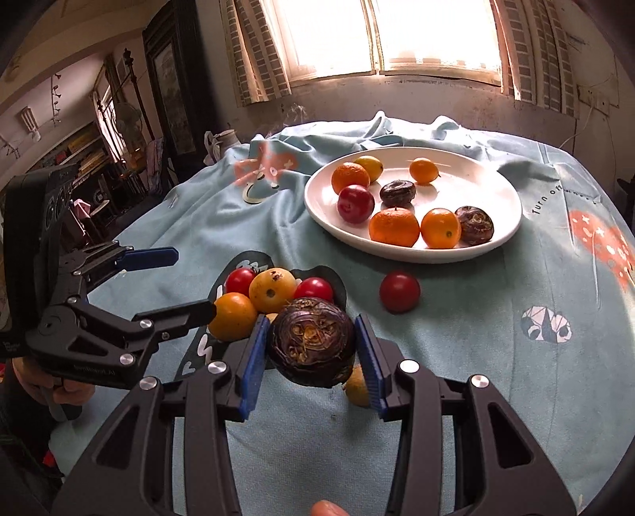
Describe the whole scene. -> A table covered with a printed blue-green cloth stands in a room near a bright, curtained window. Small red, orange, yellow and dark fruits are on a white dish and in a pile on the cloth. Black gripper jaws with blue pads are around a dark round item in front, and another similar gripper is at the left, with a hand below it.
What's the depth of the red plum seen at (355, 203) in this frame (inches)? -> 9.1 inches
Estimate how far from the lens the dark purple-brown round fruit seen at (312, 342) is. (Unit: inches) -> 4.1 inches
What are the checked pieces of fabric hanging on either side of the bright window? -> Curtains
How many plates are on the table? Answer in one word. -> One
